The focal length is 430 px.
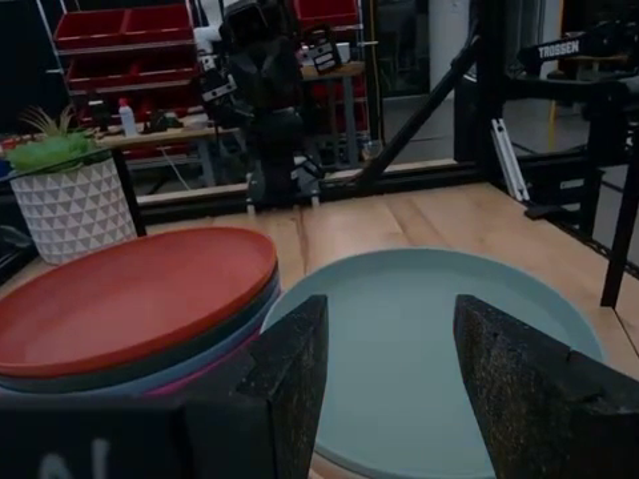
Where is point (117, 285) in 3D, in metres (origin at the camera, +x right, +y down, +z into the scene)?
(-0.175, 0.040, 0.393)

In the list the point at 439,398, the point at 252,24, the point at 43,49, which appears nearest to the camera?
the point at 439,398

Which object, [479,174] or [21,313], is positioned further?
[479,174]

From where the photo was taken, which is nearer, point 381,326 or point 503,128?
point 381,326

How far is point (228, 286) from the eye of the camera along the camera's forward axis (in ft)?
1.198

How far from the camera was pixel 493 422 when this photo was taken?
81 millimetres

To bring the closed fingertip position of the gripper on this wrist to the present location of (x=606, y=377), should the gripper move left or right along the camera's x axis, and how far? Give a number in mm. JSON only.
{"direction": "right", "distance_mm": 23}

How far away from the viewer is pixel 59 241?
62.1 cm

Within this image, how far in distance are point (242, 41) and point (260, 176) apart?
25.9 cm

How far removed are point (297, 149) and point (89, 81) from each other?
13.421 feet

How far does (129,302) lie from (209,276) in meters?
0.066

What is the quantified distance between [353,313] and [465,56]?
1.784 feet

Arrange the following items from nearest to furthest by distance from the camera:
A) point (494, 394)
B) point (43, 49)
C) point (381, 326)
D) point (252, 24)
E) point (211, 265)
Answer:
point (494, 394) < point (381, 326) < point (211, 265) < point (252, 24) < point (43, 49)

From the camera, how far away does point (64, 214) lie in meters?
0.608

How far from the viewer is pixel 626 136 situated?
74.4cm

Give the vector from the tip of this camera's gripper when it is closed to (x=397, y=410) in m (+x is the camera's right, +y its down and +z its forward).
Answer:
(0.028, 0.086, 0.155)

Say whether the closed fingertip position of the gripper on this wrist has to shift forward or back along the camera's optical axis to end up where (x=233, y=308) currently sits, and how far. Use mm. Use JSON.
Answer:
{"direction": "forward", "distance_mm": 207}

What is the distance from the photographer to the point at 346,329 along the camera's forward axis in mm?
335

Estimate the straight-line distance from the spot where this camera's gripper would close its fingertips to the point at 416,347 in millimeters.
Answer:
220

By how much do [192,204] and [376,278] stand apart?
0.507 meters

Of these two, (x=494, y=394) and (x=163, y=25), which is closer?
(x=494, y=394)

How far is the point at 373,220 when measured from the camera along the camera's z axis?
0.666 m

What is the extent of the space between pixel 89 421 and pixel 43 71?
16.399 ft

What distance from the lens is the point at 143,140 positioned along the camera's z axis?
9.552ft

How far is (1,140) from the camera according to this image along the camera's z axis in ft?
10.174

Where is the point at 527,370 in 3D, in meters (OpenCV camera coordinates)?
(0.034, 0.021, 0.067)

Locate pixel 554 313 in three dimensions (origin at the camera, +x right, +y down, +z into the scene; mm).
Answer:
(165, 52, 288)
